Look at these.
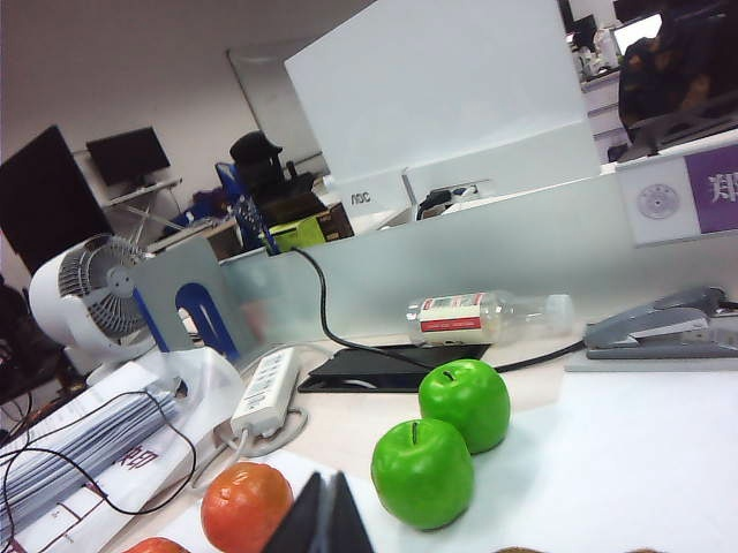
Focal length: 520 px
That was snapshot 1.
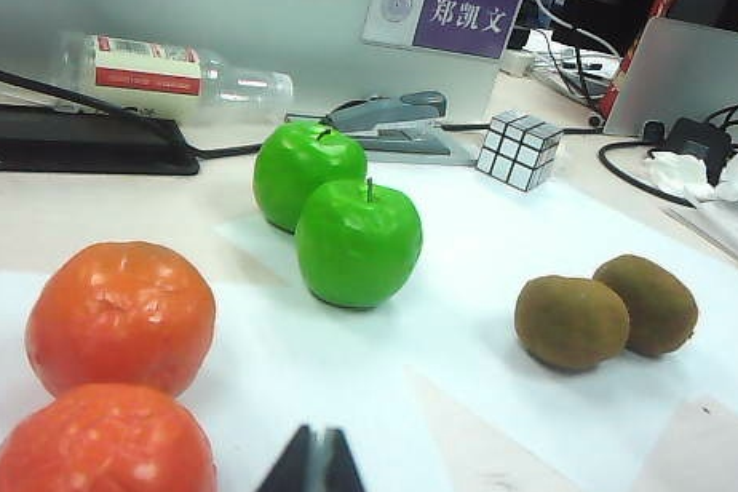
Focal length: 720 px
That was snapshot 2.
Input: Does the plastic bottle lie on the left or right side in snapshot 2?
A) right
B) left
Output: B)
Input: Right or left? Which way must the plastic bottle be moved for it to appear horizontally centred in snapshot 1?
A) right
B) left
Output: B)
